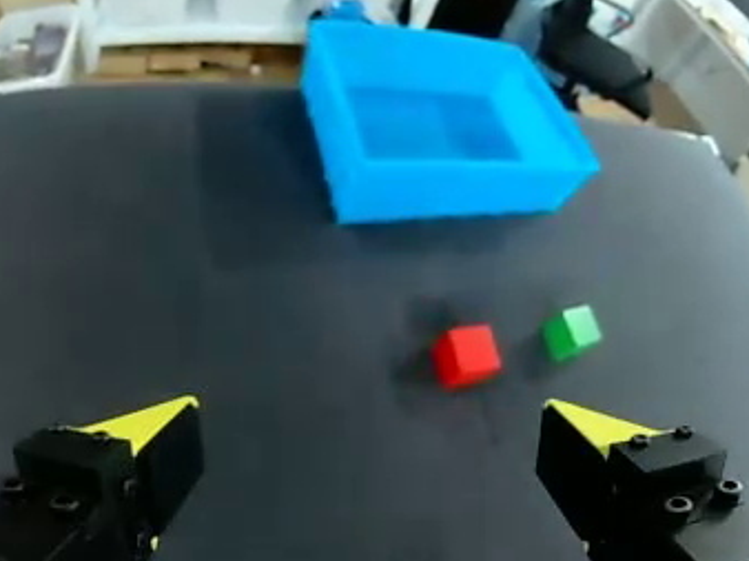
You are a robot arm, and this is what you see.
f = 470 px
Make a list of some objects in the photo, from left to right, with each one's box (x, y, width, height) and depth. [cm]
- brown cardboard box: [93, 49, 55, 29]; 130.6 cm
- brown cardboard box: [146, 49, 56, 26]; 138.0 cm
- blue plastic bin: [301, 20, 297, 204]; 42.8 cm
- red cube: [432, 326, 69, 62]; 28.1 cm
- green cube: [543, 306, 60, 55]; 31.8 cm

